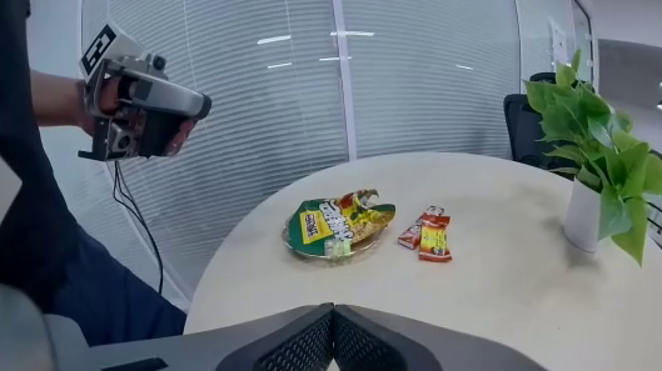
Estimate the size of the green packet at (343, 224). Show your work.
Real size ≈ 16.0 cm
Opposite edges: (288, 235), (393, 215)
Size in pixels = sqrt((393 - 288)^2 + (235 - 215)^2) = 107 px
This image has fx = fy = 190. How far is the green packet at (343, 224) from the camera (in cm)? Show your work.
Depth = focal length * real size / size in pixels = 190 * 16.0 / 107 = 28.4 cm
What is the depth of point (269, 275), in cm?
23.4
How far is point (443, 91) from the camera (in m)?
0.701
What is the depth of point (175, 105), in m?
0.133
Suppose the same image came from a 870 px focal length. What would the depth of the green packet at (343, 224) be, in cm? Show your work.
Depth = focal length * real size / size in pixels = 870 * 16.0 / 107 = 130.1 cm
